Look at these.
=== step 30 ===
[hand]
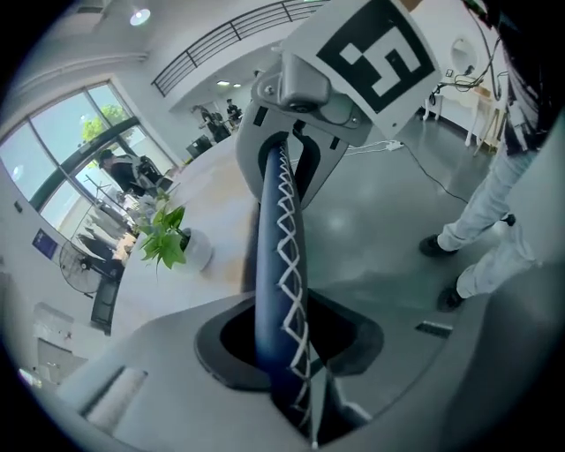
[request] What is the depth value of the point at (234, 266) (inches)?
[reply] About 6.3 inches from the camera.
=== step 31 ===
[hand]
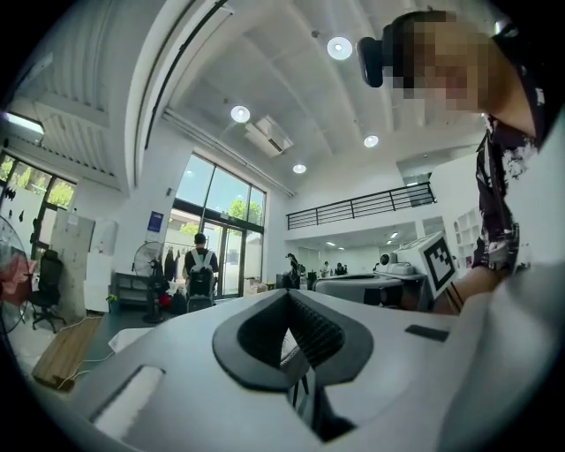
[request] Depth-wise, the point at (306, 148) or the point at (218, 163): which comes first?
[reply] Should be the point at (218, 163).
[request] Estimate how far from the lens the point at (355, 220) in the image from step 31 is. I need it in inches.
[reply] About 187.9 inches from the camera.
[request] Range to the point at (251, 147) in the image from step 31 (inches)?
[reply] Roughly 188.3 inches.
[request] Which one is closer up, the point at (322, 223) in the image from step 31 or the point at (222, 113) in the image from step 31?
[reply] The point at (222, 113) in the image from step 31 sits closer.
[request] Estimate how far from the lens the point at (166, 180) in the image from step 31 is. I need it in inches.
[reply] The point at (166, 180) in the image from step 31 sits about 107.5 inches away.
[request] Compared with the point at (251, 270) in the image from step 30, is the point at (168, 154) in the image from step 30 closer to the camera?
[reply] no
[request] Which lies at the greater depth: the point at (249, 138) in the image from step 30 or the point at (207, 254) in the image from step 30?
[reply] The point at (207, 254) in the image from step 30 is further away.
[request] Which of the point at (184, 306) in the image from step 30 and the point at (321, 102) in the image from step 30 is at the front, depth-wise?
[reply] The point at (321, 102) in the image from step 30 sits closer.
